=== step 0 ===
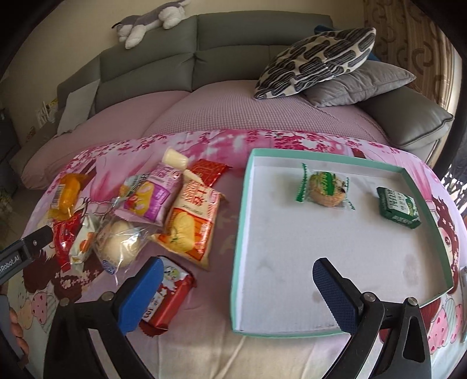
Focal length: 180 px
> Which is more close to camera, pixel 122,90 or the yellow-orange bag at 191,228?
The yellow-orange bag at 191,228.
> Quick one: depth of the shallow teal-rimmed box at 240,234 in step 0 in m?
Around 0.167 m.
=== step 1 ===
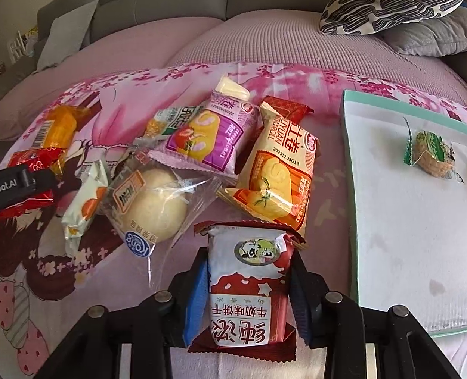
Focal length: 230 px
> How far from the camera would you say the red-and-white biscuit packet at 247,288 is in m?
Around 0.098 m.
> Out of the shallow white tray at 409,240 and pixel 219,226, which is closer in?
Pixel 219,226.
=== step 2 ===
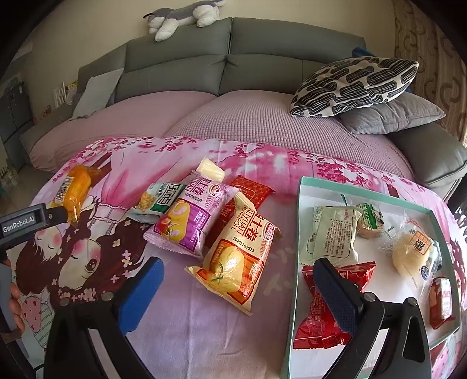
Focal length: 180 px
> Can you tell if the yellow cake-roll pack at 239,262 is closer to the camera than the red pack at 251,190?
Yes.
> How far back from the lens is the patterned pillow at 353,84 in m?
Around 0.304 m.
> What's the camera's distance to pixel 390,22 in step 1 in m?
Around 0.304 m.
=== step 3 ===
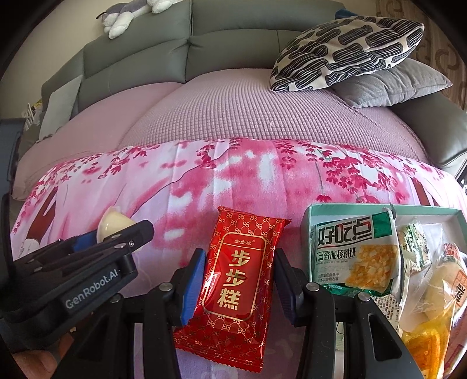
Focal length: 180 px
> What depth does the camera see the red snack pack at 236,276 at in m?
Around 0.107 m.
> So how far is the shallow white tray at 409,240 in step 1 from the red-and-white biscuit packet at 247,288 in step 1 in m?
Around 0.133 m.
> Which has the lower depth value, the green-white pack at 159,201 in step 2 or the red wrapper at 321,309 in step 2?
The red wrapper.
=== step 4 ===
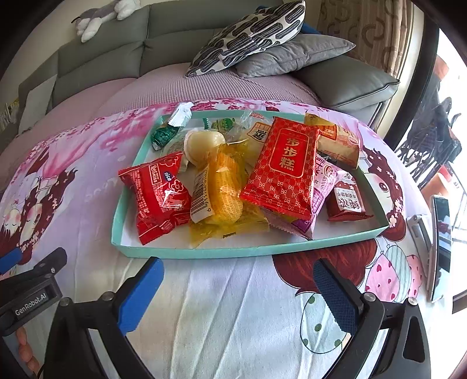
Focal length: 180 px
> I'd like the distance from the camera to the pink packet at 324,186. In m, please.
Around 0.157 m.
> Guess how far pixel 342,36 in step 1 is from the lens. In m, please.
Around 0.370 m.
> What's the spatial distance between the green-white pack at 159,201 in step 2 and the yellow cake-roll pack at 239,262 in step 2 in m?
Around 0.121 m.
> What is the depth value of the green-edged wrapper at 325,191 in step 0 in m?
Around 0.199 m.
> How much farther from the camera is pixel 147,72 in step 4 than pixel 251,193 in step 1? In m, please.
0.539 m.
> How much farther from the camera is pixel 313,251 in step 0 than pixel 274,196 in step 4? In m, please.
0.029 m.
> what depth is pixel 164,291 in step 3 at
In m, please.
Around 0.070 m.
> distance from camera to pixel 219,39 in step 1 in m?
Around 0.429 m.
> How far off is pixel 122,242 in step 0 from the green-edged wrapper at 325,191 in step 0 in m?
Around 0.235 m.
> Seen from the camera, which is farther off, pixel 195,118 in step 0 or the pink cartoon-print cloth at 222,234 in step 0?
Pixel 195,118 in step 0.
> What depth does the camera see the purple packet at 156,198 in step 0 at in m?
Around 0.179 m.
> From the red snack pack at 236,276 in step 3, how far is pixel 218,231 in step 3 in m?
Around 0.037 m.
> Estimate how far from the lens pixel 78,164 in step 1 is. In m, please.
Around 0.231 m.
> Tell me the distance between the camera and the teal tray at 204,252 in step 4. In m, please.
Around 0.144 m.
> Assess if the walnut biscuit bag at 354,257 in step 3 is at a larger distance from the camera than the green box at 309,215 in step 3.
No.
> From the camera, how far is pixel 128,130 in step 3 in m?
Around 0.369 m.
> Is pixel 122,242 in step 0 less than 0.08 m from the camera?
No.
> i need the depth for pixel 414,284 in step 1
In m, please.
Around 0.115 m.
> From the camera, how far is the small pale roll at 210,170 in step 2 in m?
Around 0.239 m.
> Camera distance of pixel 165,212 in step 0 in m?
Around 0.182 m.
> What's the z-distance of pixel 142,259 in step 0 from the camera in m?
Around 0.183 m.
